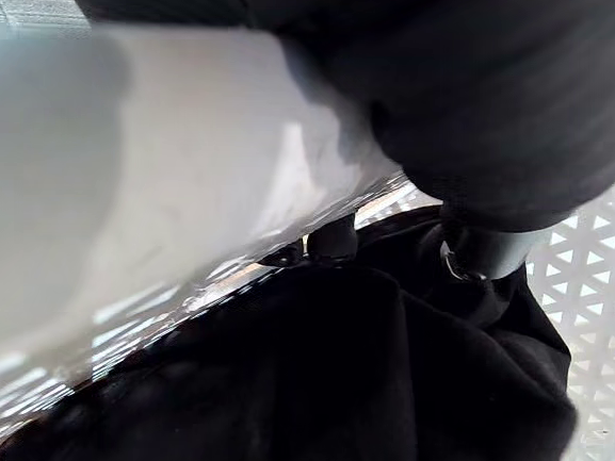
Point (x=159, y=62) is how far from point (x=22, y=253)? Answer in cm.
3.0
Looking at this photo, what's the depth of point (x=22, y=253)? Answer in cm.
4.0
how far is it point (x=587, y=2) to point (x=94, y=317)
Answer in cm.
7.3
